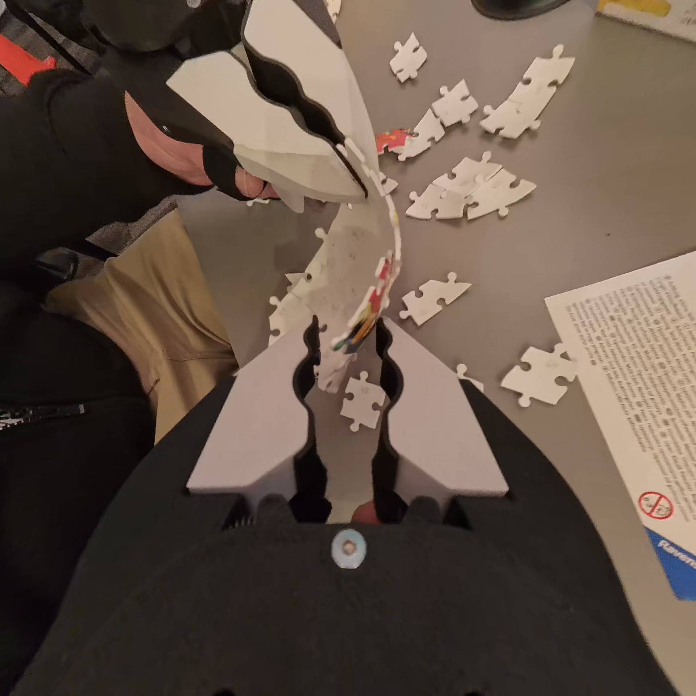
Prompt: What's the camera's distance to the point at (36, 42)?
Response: 2106 mm, roughly.

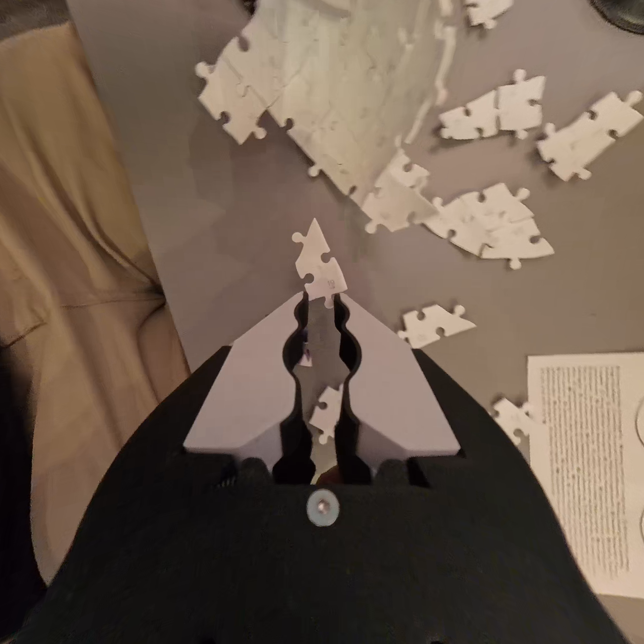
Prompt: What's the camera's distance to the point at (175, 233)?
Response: 175 mm, roughly.

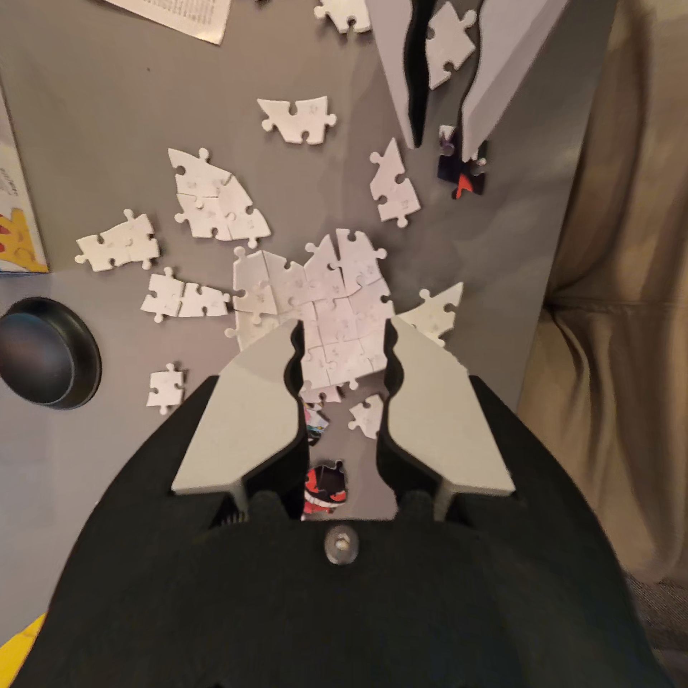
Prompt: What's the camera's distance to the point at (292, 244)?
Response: 186 mm, roughly.

